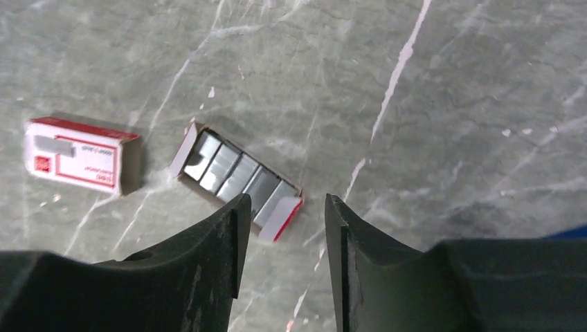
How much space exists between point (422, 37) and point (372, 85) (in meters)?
0.037

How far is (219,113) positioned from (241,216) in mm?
81

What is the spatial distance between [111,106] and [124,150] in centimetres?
3.5

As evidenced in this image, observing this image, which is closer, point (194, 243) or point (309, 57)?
point (194, 243)

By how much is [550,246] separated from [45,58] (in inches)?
10.39

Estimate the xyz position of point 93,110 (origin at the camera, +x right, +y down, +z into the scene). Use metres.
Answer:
(-0.137, -0.036, 0.198)

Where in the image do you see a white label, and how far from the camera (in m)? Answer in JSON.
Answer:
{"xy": [79, 155], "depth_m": 0.188}

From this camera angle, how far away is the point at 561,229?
0.177 m

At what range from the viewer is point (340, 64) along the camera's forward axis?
172mm

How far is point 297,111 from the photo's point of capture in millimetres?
181

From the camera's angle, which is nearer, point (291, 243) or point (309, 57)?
point (309, 57)

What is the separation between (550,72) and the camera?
159 mm

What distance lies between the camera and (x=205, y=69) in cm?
18.3

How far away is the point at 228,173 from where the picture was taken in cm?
18.4

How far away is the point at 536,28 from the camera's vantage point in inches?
6.13

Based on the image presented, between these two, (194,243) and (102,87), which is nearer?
(194,243)

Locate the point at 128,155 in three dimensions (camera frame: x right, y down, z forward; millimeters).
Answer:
(-108, -5, 189)

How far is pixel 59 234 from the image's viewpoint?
224 millimetres
